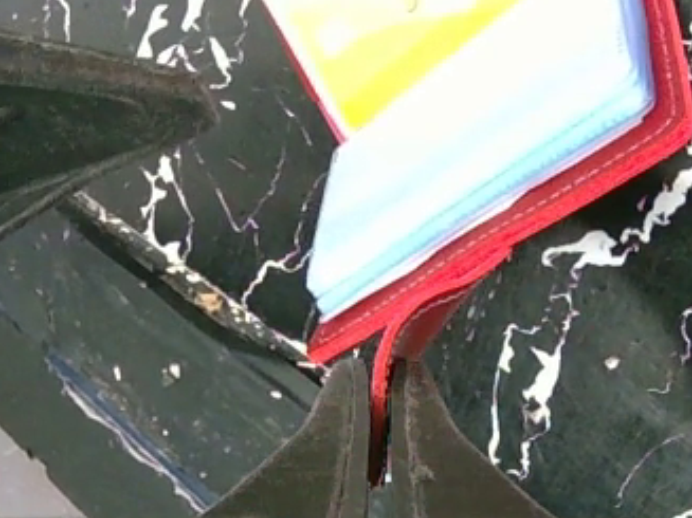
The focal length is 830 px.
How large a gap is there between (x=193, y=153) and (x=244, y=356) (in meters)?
0.075

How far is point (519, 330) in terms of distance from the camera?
228mm

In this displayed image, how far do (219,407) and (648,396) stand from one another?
0.164 meters

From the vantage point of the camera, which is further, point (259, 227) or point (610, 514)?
point (259, 227)

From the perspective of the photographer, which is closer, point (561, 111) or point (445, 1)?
point (561, 111)

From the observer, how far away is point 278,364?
0.293 m

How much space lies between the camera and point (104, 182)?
33.0 cm

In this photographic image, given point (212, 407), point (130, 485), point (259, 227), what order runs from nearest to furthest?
1. point (259, 227)
2. point (212, 407)
3. point (130, 485)

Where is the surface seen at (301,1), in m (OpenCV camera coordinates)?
(-0.013, -0.078, 0.252)

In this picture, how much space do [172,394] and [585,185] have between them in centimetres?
22.1

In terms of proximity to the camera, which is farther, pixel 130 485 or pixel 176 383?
pixel 130 485

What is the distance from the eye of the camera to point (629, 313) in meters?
0.208

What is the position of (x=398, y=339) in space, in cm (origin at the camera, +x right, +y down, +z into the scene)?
(0.9, 1.4, 14.0)

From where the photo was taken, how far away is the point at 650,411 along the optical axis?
0.682 feet

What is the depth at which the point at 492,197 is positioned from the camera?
0.164m

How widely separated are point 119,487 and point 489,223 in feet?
0.813

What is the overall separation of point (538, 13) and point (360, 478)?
135 millimetres

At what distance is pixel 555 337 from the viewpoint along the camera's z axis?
0.221 meters

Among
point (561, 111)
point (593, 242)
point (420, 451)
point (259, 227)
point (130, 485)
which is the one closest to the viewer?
point (420, 451)

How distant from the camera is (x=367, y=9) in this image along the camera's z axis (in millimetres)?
234

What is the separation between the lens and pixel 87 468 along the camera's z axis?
36.5 cm

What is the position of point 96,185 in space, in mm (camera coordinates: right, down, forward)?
(-98, -29, 333)

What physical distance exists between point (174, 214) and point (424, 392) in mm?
201
